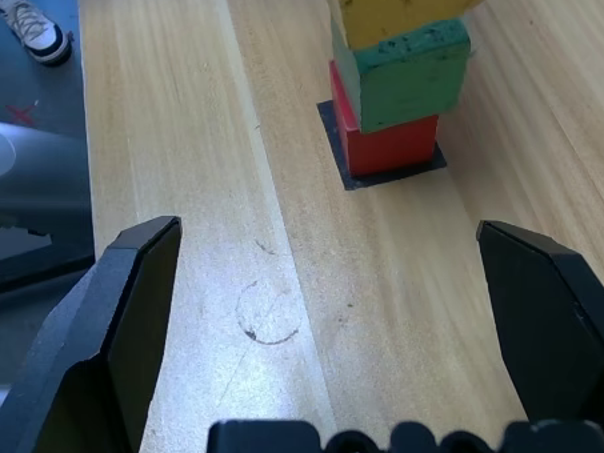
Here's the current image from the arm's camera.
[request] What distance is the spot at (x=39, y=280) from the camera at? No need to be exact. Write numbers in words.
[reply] forty-three inches
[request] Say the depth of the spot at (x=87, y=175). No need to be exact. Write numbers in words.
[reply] nineteen inches
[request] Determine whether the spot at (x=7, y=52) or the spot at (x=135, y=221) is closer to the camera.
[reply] the spot at (x=135, y=221)
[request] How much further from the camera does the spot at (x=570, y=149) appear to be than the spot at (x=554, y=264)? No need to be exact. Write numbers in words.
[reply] six inches
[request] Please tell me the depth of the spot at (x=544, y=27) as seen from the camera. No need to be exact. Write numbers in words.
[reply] eleven inches
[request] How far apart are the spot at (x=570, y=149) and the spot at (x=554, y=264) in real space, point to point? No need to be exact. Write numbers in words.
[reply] seven inches
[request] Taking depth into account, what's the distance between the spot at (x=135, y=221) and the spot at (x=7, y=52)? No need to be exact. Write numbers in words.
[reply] sixty-three inches
